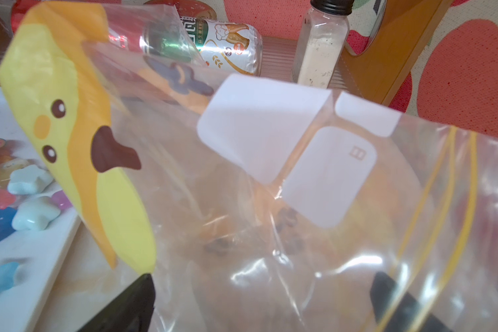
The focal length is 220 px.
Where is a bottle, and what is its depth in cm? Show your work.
Pixel: (324, 28)
Opposite edges: (301, 30), (344, 42)
Span in the image = sqrt((344 - 301)**2 + (42 - 30)**2) = 45 px
Real span ~ 4.8 cm
Depth = focal length * real span / span in the image = 220 * 4.8 / 45 = 23.5 cm
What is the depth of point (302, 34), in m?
0.257
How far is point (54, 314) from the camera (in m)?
0.129
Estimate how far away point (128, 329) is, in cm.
8.0
